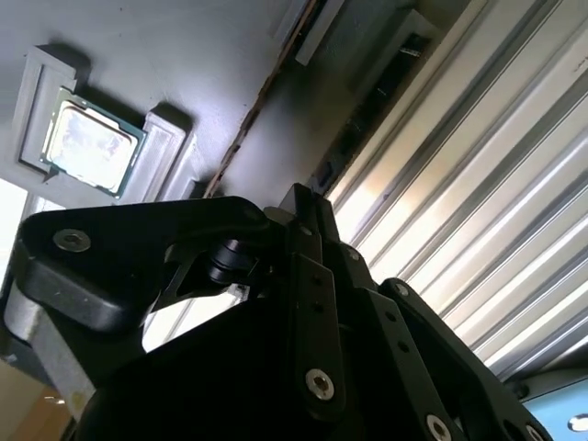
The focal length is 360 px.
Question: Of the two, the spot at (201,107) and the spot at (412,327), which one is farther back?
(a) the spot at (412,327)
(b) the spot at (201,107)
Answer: b

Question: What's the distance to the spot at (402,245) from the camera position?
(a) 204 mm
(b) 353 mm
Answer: a

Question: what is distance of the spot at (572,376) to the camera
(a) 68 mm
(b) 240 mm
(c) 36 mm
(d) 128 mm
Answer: b

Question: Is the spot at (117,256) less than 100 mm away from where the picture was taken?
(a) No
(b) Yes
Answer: b

